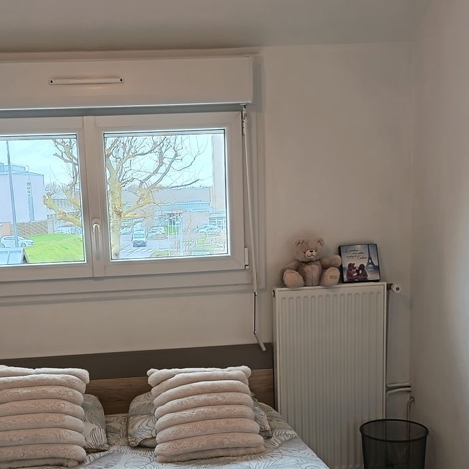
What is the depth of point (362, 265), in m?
3.52
